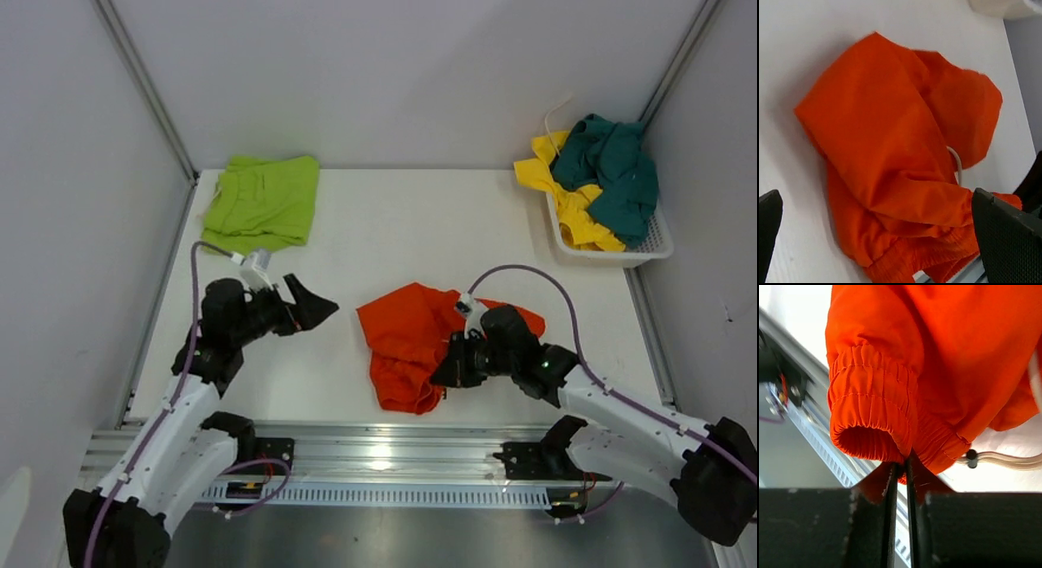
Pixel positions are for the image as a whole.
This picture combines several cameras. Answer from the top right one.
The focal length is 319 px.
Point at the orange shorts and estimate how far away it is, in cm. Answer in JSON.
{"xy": [892, 163], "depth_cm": 30.6}
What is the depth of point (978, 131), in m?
0.38
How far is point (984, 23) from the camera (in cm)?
66.2
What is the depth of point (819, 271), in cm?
30.2
